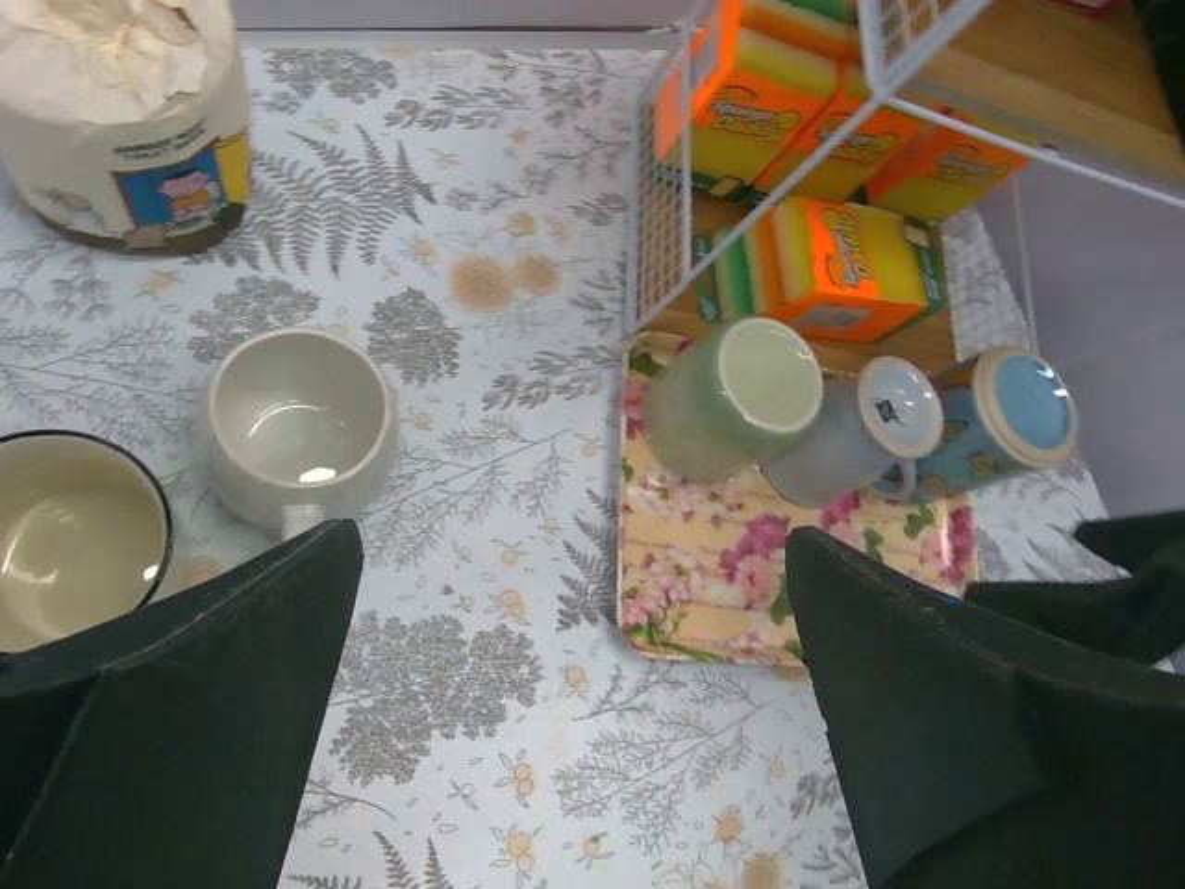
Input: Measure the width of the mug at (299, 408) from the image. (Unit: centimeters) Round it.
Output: Somewhere near 9 cm.
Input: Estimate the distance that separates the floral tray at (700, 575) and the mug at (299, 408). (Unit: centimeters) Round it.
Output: Straight line: 27 cm.
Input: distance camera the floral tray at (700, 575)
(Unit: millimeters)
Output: About 470 mm.
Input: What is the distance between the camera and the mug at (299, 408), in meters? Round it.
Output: 0.41 m, roughly.
